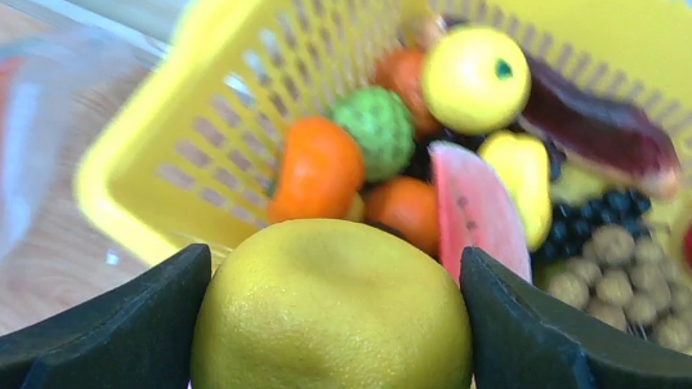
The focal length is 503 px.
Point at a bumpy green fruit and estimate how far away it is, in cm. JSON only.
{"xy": [373, 130], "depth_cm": 38.3}
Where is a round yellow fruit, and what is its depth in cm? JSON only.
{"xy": [474, 78], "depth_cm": 36.0}
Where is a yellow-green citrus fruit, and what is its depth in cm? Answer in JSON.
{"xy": [331, 378], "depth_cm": 10.7}
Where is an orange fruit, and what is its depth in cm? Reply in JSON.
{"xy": [316, 164], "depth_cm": 32.7}
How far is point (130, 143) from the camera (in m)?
0.24
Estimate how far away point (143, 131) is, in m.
0.24
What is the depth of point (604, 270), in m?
0.36
